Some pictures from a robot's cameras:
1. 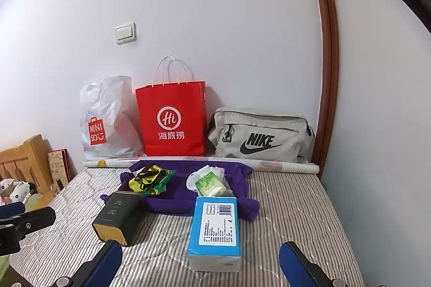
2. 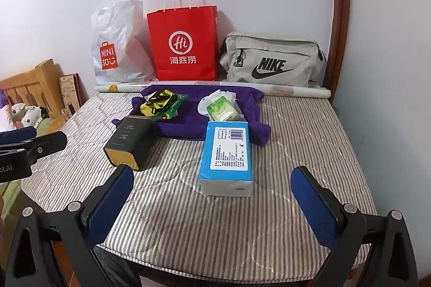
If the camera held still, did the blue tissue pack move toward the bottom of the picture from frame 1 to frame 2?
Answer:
no
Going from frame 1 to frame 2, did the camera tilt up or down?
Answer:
down
